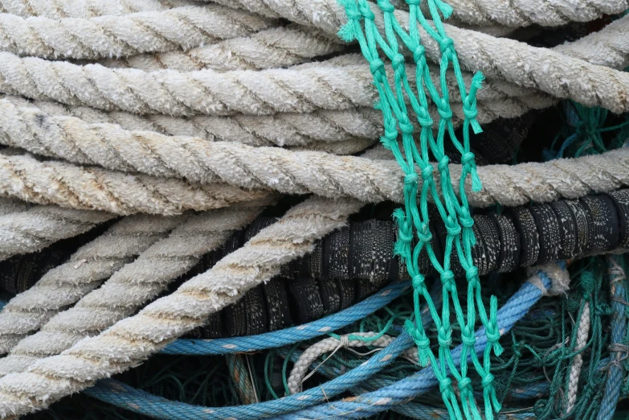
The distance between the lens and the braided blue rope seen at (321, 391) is 1011 mm.
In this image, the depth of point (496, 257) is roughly 983 mm.
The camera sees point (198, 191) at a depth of 980 mm.
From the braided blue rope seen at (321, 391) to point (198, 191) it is 269 mm.
